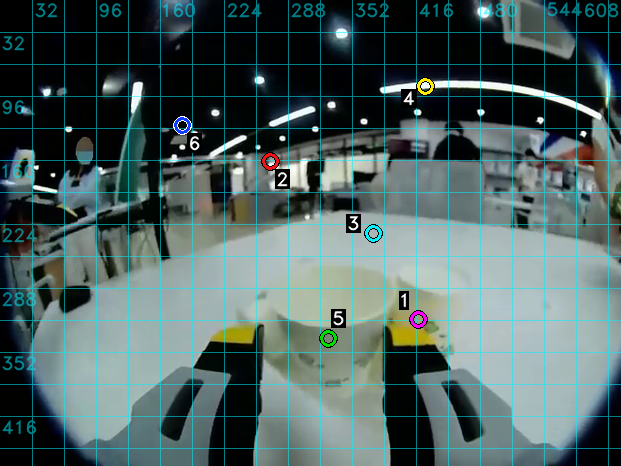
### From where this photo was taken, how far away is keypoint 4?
7.6 feet.

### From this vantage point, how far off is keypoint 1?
0.3 feet.

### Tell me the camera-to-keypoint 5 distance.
0.3 feet.

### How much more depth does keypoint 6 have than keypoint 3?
9.6 feet.

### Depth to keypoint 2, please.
17.7 feet.

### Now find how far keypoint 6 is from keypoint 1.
17.7 feet.

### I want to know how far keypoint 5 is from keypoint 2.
19.3 feet.

